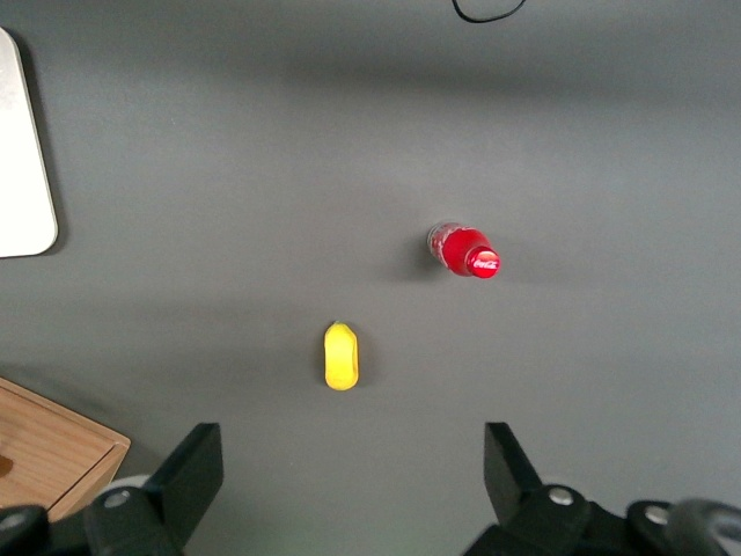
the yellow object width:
0.041 m.
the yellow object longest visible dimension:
0.085 m.
